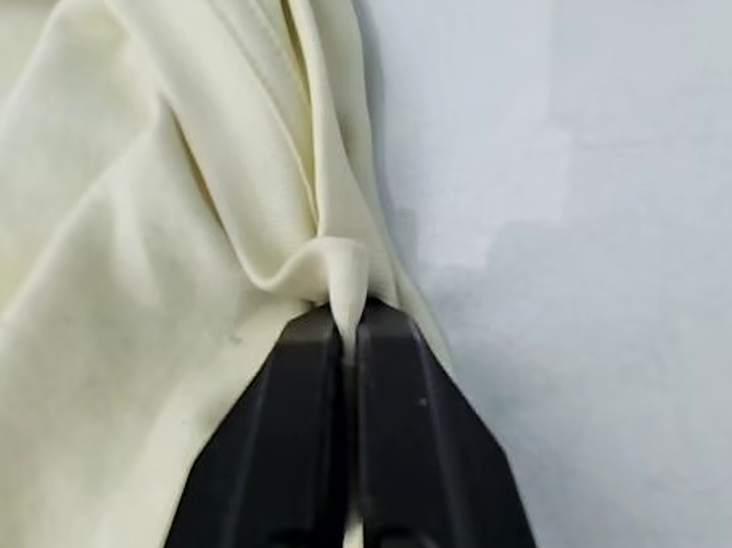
Input: What's the straight distance from the surface at <129, 89> over to the surface at <555, 433>? (in meters) Reply in plain English.
Output: Roughly 0.116 meters.
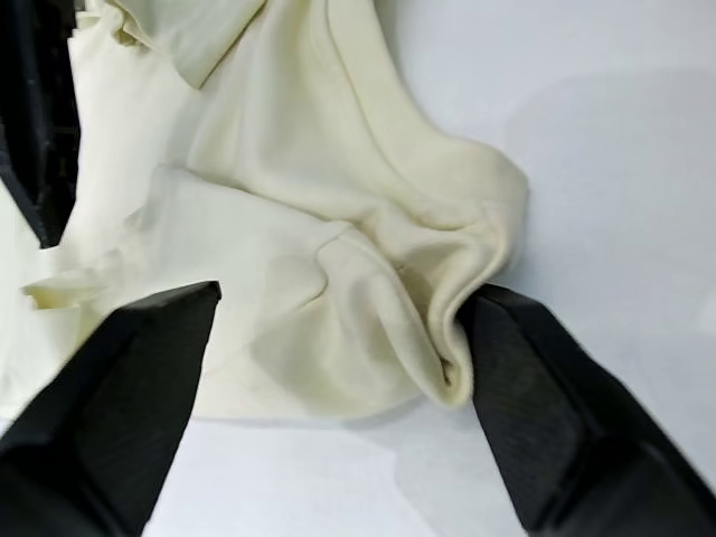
Input: What's the straight distance from the surface at <336, 231> over to the surface at <323, 184>? (in meters) Reply in plain English.
Output: Roughly 0.022 meters.
